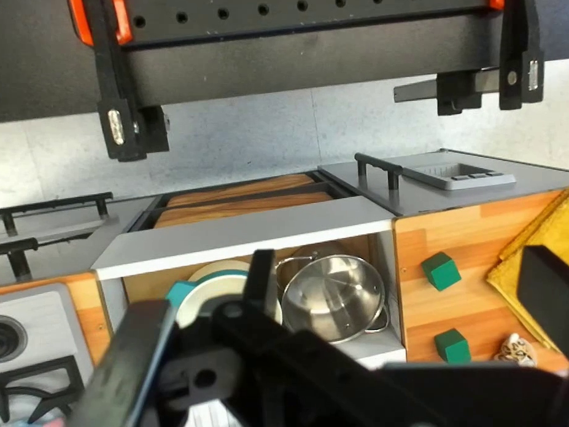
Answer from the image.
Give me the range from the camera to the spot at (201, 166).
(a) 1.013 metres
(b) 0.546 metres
(a) 1.013 metres
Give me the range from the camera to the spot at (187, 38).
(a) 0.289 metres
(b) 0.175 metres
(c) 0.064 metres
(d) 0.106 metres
(a) 0.289 metres
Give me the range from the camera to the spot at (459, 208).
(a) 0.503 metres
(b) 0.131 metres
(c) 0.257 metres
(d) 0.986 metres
(a) 0.503 metres
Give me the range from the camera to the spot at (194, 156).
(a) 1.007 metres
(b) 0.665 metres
(a) 1.007 metres
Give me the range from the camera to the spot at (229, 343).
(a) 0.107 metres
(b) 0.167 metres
(a) 0.107 metres
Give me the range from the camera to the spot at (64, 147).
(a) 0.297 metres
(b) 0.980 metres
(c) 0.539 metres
(b) 0.980 metres
